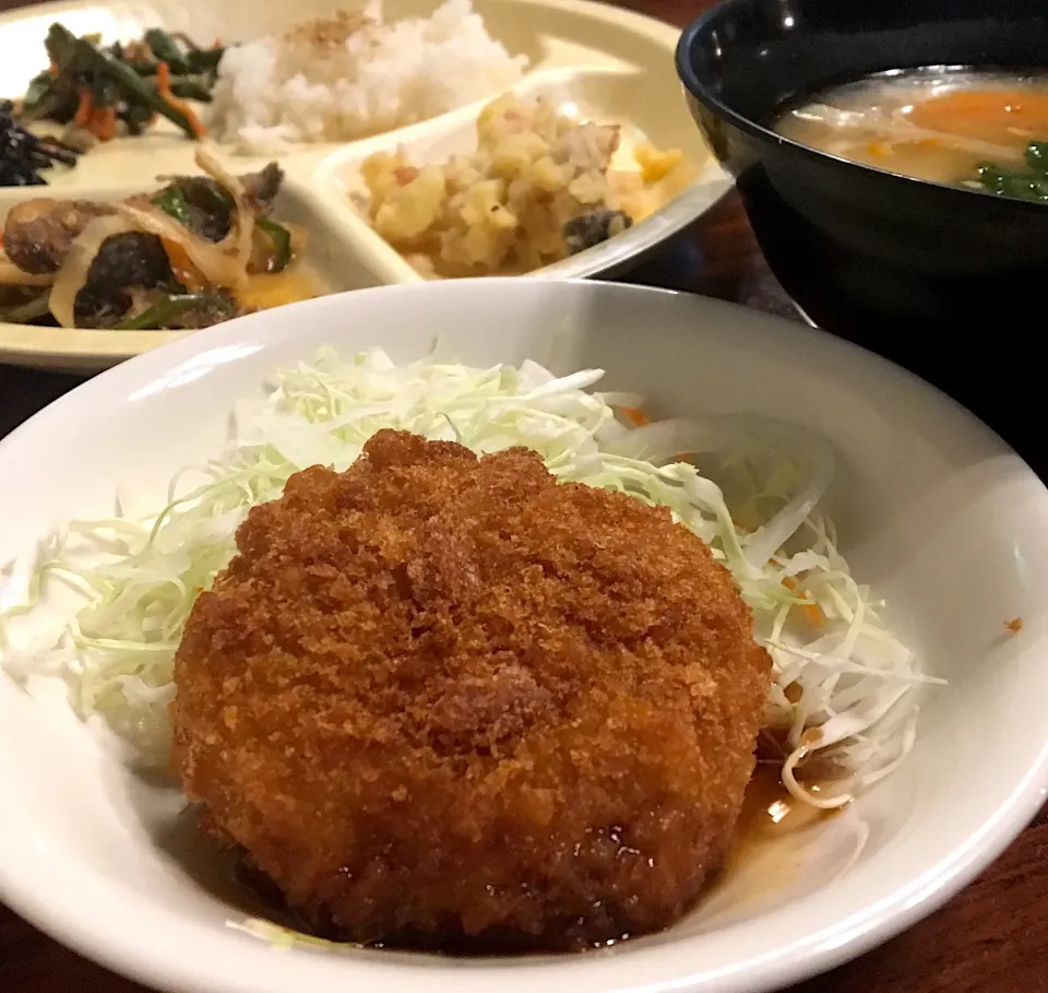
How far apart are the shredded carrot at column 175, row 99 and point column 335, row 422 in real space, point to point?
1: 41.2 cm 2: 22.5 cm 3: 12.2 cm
2
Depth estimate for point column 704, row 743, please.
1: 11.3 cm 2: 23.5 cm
2
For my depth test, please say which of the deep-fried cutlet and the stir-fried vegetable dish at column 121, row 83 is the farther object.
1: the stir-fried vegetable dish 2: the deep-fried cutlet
1
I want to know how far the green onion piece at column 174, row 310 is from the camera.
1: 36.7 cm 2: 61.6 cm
1
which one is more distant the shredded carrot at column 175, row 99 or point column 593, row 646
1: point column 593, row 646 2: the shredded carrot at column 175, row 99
2
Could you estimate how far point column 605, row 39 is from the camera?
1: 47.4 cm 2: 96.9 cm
1
